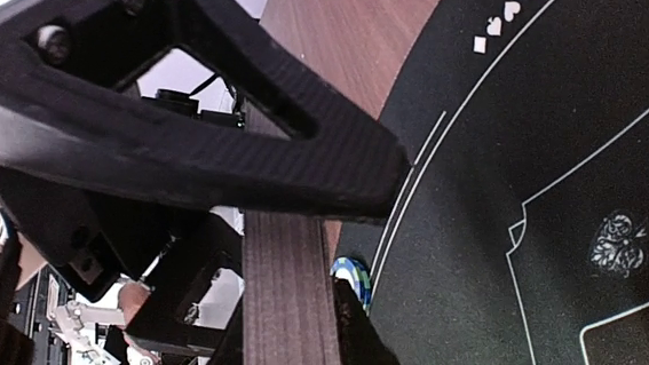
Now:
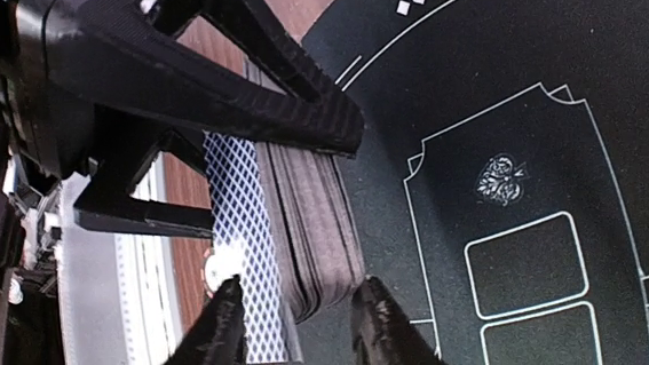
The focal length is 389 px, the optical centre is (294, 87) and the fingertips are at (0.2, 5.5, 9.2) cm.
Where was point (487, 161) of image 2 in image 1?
[600, 223]
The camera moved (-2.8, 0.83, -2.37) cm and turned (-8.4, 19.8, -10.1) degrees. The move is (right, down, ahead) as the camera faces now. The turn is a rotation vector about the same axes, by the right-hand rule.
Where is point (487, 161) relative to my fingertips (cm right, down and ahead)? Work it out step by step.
Match in image 1: (600, 223)
Lens distortion: too large to triangulate
Depth by eye ≈ 14.2 cm
Right of the camera ≈ 7.8 cm
Down from the camera ≈ 3.0 cm
Offset = (right, down, depth) - fingertips = (7.8, 3.0, 14.2) - (0.2, 5.5, 9.2) = (7.6, -2.5, 5.0) cm
Between the fingers? no
